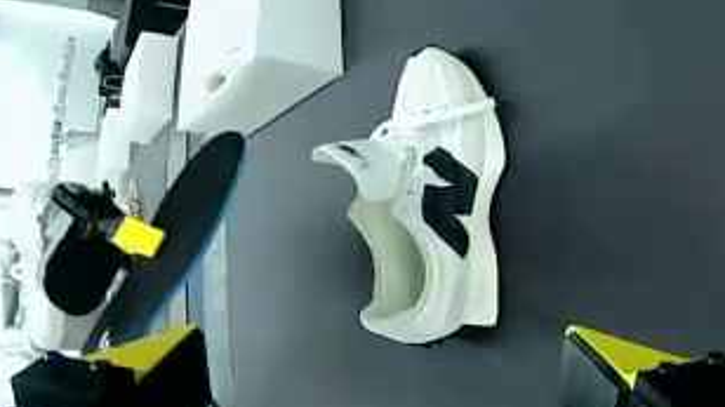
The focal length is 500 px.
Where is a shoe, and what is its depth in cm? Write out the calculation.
Location: (427, 170)
Endpoints: (348, 218), (500, 174)
Size in the image = sqrt((500 - 348)**2 + (218 - 174)**2) = 158 px
Actual size ~ 14.7 cm
Distance from the camera = focal length * actual size / size in the image = 500 * 14.7 / 158 = 46.5 cm
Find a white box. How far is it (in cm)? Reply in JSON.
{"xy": [264, 10], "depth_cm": 63.3}
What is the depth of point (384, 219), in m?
0.444
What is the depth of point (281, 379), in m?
0.781
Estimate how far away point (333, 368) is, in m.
0.659
